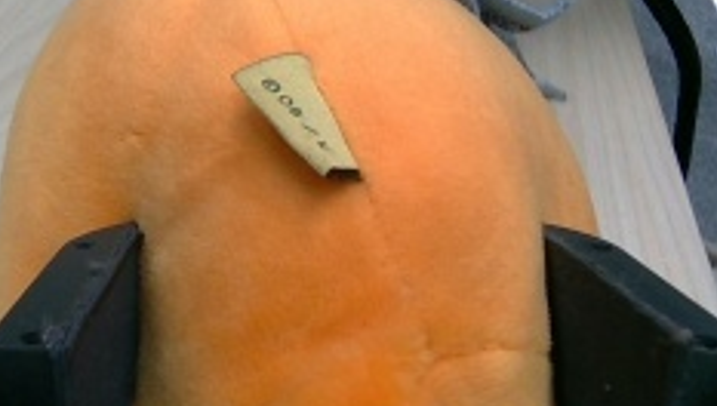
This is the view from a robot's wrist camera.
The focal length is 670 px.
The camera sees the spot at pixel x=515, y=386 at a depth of 86 mm.
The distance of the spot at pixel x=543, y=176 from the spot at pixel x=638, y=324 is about 34 mm.
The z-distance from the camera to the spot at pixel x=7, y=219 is 98 mm.
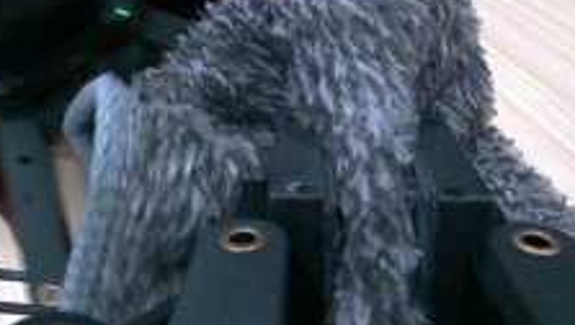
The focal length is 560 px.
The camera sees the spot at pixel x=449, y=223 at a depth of 74 mm.
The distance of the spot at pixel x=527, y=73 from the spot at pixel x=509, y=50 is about 23 mm.
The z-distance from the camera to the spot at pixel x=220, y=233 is 71 mm.
